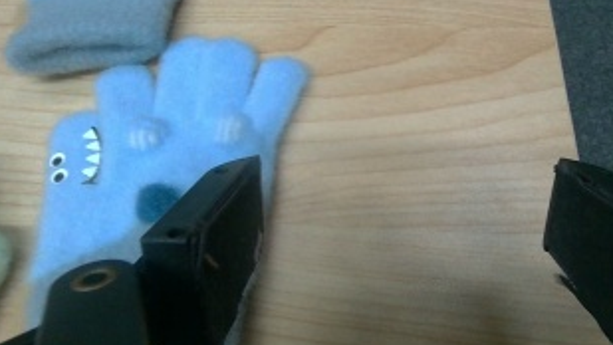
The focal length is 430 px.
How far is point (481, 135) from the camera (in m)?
0.15
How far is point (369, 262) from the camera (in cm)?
13.2
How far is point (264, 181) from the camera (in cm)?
14.0
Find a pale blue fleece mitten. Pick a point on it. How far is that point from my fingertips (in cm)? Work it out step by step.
Where the fingertips would meet: pixel (396, 191), depth ~ 11.2 cm
Pale blue fleece mitten: pixel (135, 149), depth ~ 14.1 cm
Ahead = object depth - fingertip depth = 14.1 - 11.2 = 2.9 cm
Right of the fingertips ~ -8.3 cm
Down from the fingertips ~ -1.2 cm
Distance = sqrt(ahead**2 + right**2 + down**2) = sqrt(2.9**2 + (-8.3)**2 + (-1.2)**2) = 8.9 cm
